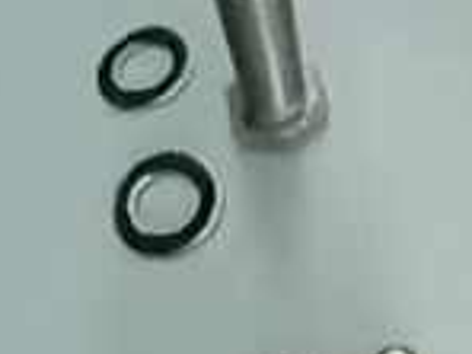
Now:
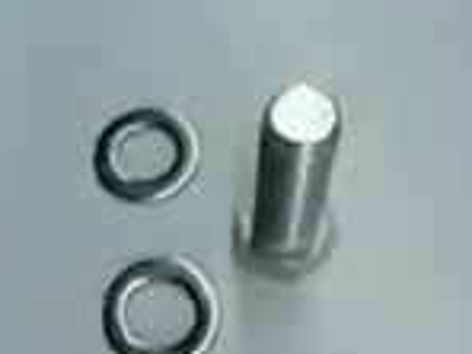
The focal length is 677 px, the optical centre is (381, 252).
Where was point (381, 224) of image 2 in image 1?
[376, 89]
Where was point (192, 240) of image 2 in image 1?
[194, 132]
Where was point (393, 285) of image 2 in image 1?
[394, 142]
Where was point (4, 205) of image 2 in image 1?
[20, 138]
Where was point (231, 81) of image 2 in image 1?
out of view
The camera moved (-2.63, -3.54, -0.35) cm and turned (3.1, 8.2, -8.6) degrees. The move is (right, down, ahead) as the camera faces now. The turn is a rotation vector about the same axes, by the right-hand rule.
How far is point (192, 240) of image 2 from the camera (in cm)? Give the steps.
Match in image 1: (194, 132)
Lens distortion: too large to triangulate
Depth: about 21.1 cm
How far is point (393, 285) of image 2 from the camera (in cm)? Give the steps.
Match in image 1: (394, 142)
Lens distortion: small
With the camera's turn undone = (394, 142) rotated by (-3.1, -8.2, 8.6) degrees = (311, 175)
Shift in y = 175 - 285 = -110 px
Pixels from centre = 175 - 252 = -77 px
Depth = (focal length * move down - pixels from centre * move ahead) / shift = (677 * (-3.54) - (-77) * (-0.35)) / (-110) = (-2396.58 - 26.95) / (-110) = -2423.53 / (-110) = 22.0 cm
